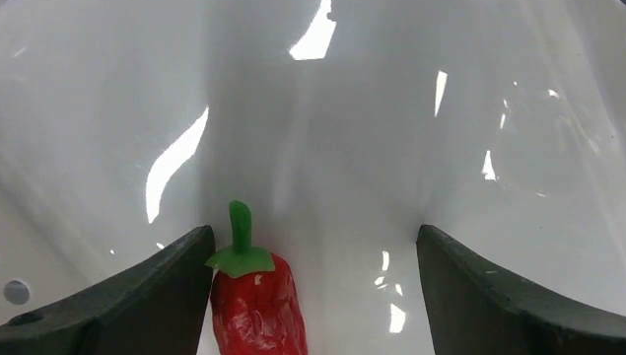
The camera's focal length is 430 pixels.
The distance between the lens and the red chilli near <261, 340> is 5 inches.
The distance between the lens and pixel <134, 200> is 6 inches.
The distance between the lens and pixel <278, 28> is 5 inches.
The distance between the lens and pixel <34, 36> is 5 inches.
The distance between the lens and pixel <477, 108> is 5 inches.
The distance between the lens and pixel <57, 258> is 6 inches.
